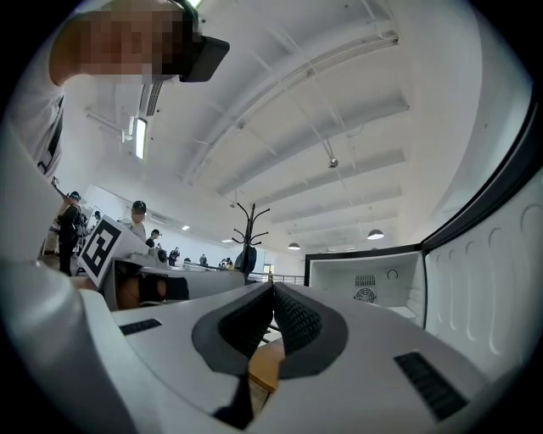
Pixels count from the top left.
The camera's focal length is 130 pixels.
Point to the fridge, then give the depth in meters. (365,284), 0.5 meters
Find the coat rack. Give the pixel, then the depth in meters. (248,236), 1.4 meters
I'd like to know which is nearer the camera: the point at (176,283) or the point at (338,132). point at (176,283)
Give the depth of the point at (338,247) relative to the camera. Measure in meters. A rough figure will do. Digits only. 6.9
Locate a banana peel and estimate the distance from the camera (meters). Banana peel not visible
